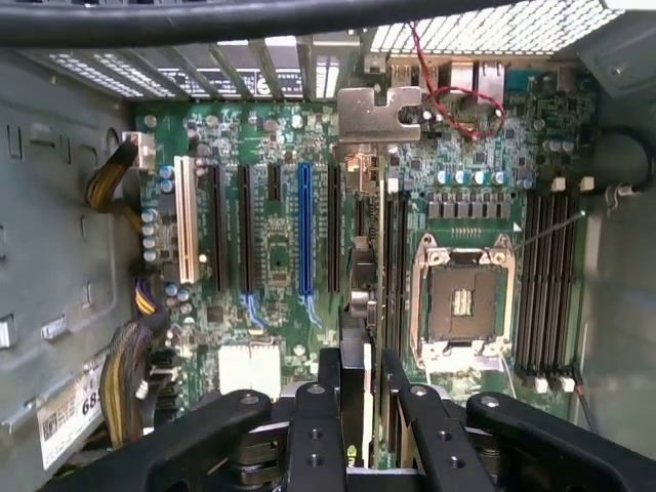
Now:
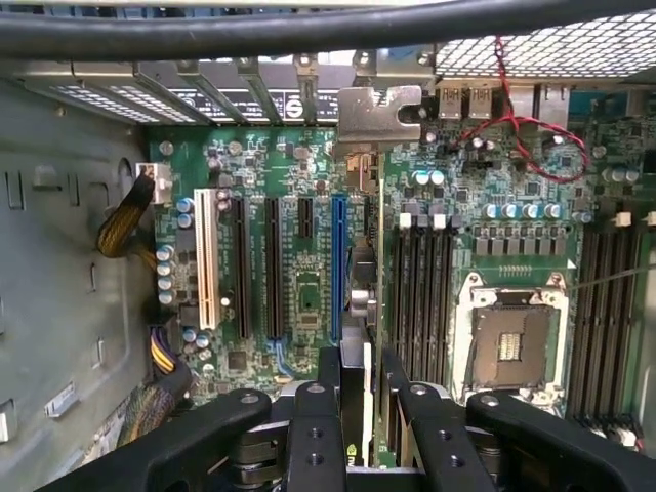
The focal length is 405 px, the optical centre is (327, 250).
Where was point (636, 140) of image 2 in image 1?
[572, 115]
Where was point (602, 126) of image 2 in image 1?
[541, 102]
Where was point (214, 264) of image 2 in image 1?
[193, 225]
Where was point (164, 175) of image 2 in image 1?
[148, 144]
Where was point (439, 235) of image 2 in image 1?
[395, 199]
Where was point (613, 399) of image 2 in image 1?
[557, 350]
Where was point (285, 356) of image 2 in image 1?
[257, 309]
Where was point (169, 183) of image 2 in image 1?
[153, 152]
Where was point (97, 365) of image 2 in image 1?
[87, 305]
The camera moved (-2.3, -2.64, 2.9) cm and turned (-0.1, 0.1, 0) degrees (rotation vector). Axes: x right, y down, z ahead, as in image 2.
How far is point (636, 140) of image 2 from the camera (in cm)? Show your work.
Match in image 1: (572, 115)
Lens distortion: small
With the camera's turn undone = (572, 115) rotated by (0.1, -0.1, 0) degrees = (571, 114)
Parallax in x = 571 − 636 = -65 px
Pixels from centre = 571 − 327 = 244 px
Depth = (focal length × move right − pixels from centre × move ahead) ÷ parallax = (405 × (-2.3) − 244 × 2.9) ÷ (-65) = (-931.5 − 707.6) ÷ (-65) = -1639.1 ÷ (-65) = 25.2 cm
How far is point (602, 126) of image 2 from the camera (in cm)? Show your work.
Match in image 1: (541, 102)
Lens distortion: small
With the camera's turn undone = (541, 102) rotated by (0.1, -0.1, 0) degrees = (540, 101)
Parallax in x = 540 − 602 = -62 px
Pixels from centre = 540 − 327 = 213 px
Depth = (focal length × move right − pixels from centre × move ahead) ÷ parallax = (405 × (-2.3) − 213 × 2.9) ÷ (-62) = (-931.5 − 617.7) ÷ (-62) = -1549.2 ÷ (-62) = 25.0 cm
